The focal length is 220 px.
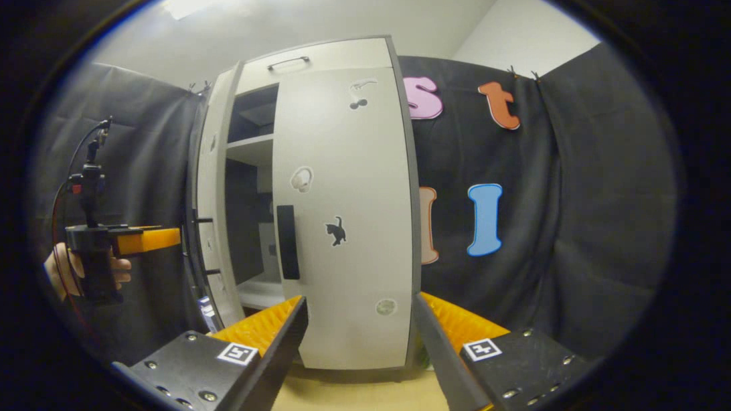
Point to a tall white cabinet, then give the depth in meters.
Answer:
[322,54], 0.417 meters

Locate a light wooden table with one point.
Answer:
(357,398)

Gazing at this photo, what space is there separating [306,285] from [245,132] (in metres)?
0.583

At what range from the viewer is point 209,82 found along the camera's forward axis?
2.553 ft

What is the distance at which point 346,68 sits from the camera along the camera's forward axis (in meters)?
0.407

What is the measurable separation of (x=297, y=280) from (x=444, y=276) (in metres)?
0.625

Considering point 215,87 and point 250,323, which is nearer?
point 250,323

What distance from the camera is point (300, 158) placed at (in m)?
0.399

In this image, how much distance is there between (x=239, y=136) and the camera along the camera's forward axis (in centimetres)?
56.8

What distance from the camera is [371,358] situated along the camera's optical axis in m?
0.386

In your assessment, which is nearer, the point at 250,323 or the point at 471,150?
the point at 250,323

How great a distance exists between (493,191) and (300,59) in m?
0.840

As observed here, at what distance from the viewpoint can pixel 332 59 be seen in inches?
16.29

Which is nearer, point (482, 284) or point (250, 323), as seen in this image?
point (250, 323)

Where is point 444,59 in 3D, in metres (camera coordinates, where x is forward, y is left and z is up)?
(0.733, -0.380, 0.779)

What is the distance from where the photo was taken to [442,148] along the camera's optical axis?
75.0cm

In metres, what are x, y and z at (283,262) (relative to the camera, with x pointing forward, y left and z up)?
(0.357, 0.148, -0.116)

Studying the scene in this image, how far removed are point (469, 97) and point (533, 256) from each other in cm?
85.0

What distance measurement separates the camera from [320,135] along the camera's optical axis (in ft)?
1.307
